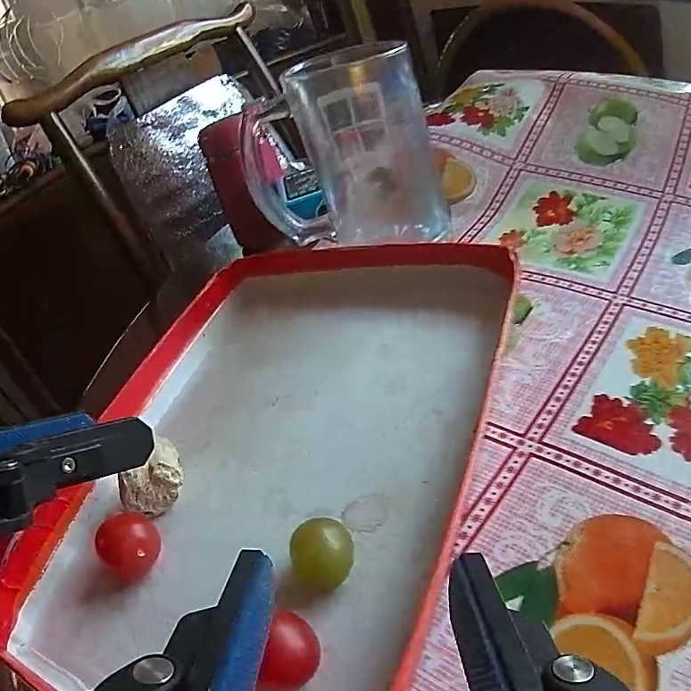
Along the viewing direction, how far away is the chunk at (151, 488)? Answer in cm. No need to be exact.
26 centimeters.

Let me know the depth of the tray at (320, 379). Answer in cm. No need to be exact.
31 centimeters.

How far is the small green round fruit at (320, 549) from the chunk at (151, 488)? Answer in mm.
103 millimeters.

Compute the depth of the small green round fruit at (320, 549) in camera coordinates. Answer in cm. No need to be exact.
21 centimeters.

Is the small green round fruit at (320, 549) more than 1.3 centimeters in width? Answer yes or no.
Yes.

